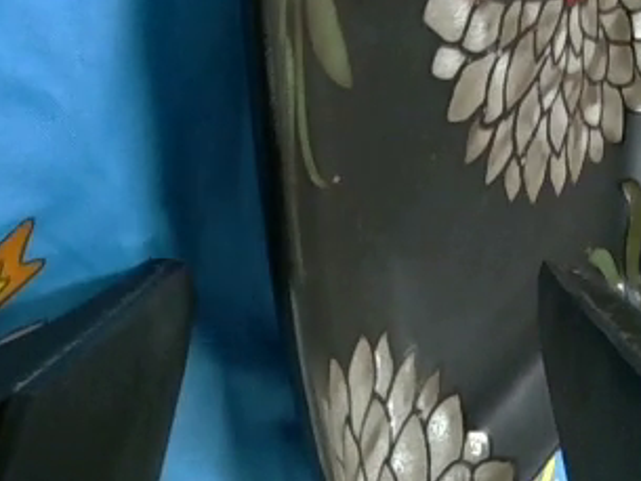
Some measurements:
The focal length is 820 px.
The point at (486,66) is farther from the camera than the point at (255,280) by 0.034 m.
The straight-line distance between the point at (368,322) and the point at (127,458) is 0.082 m.
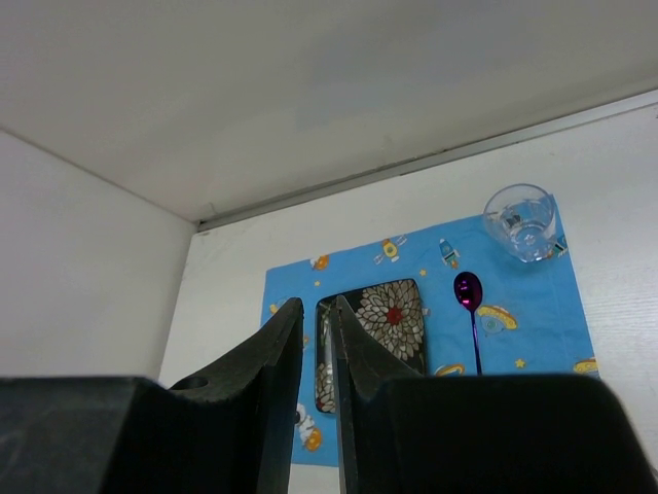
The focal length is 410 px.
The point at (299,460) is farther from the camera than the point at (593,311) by 0.155 m.
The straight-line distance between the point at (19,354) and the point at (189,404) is 0.924 m.
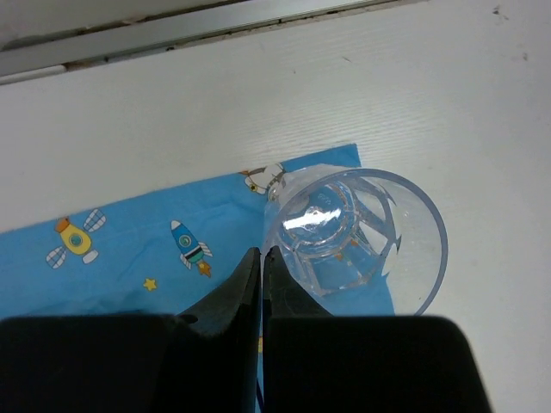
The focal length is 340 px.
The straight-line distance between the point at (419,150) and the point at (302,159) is 0.102 m.
